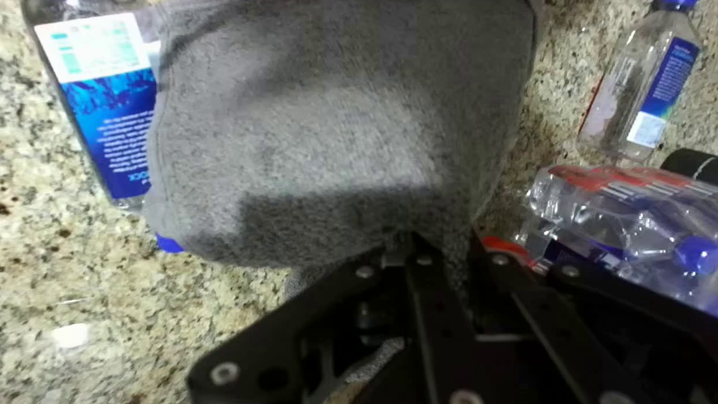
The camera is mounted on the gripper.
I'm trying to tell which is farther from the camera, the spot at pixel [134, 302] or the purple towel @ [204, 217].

I don't see any purple towel in this image.

Report the depth value at the towel @ [338, 132]. [centimeters]

About 15.0 centimeters from the camera.

Where in the image do you see a wrapped bottle pack, and how far from the camera (in centimeters)?

[640, 219], 37.5 centimeters

Is the distance from the camera to the spot at pixel [81, 269] greater than the distance to the spot at pixel [649, 189]? Return a boolean.

False

